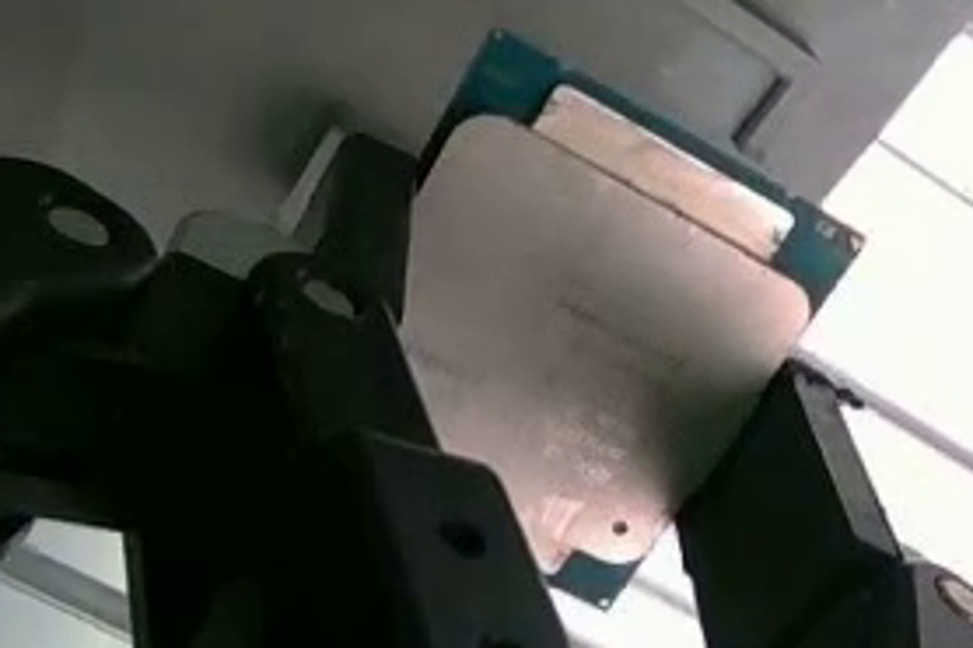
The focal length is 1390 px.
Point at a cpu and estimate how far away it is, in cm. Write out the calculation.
Location: (607, 306)
Opposite edges: (406, 209), (735, 429)
Size in the image = √((735 − 406)² + (429 − 209)²) = 396 px
Physical size ≈ 4.2 cm
Depth = focal length × physical size / size in the image = 1390 × 4.2 / 396 = 14.7 cm
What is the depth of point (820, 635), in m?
0.127
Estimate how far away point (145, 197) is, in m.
0.226
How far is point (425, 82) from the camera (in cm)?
21.7
